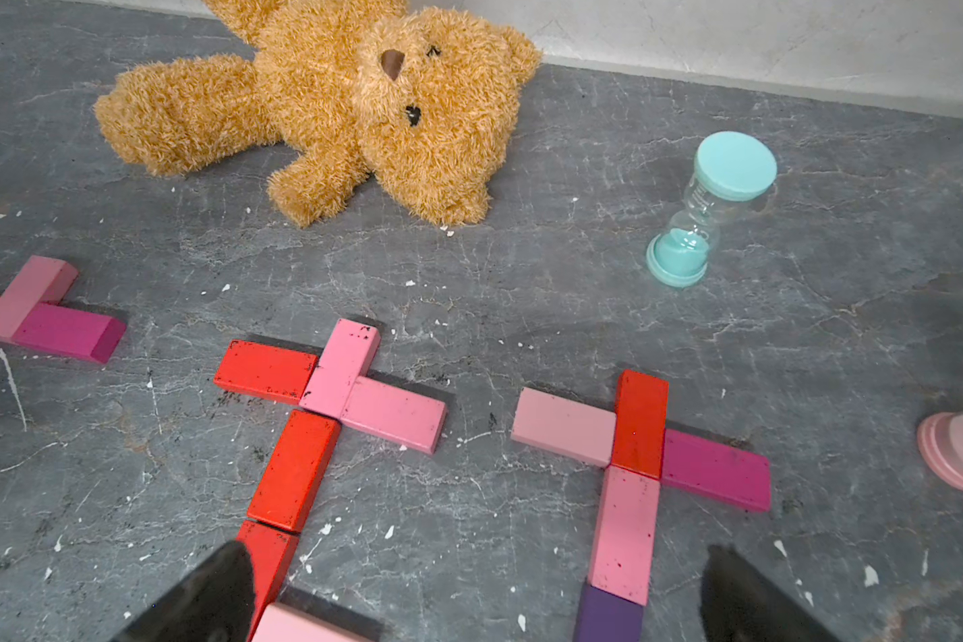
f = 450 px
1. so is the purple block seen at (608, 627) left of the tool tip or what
no
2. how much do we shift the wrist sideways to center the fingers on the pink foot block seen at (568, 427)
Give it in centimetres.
4.9 centimetres right
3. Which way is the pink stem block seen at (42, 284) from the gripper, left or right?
left
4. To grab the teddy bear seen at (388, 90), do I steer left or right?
left
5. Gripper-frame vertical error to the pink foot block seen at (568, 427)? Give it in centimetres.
9.6 centimetres down
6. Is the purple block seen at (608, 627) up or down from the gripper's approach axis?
down
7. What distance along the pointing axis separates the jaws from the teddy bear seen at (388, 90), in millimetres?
about 258 millimetres
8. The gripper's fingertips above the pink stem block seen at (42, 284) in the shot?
no
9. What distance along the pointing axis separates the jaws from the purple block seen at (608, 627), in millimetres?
about 75 millimetres
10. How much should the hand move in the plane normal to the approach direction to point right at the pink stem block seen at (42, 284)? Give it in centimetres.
31.9 centimetres left, 4.4 centimetres down
